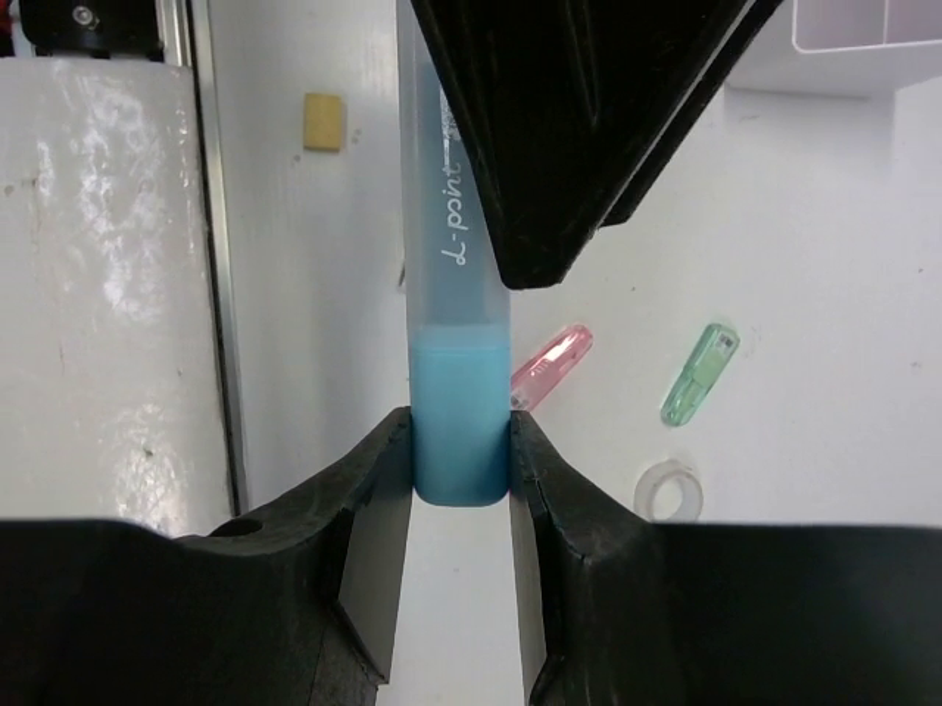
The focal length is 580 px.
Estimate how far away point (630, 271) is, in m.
0.427
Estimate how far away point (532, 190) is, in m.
0.108
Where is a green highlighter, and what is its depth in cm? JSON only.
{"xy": [717, 344], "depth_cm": 43.7}
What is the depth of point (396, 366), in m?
0.396
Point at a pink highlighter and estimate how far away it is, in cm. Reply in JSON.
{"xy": [545, 371], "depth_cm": 41.1}
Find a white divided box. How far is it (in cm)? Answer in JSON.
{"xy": [826, 47], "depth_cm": 38.7}
